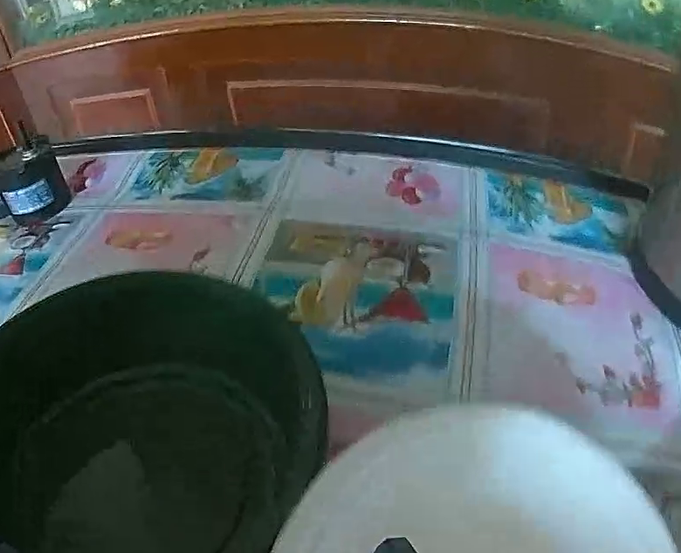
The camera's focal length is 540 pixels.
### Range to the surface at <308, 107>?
Maybe 111.6 cm.

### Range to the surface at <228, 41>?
Maybe 103.7 cm.

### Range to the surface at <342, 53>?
Maybe 102.3 cm.

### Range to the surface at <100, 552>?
Maybe 19.3 cm.

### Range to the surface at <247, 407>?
Maybe 24.7 cm.

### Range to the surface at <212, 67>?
Maybe 108.0 cm.

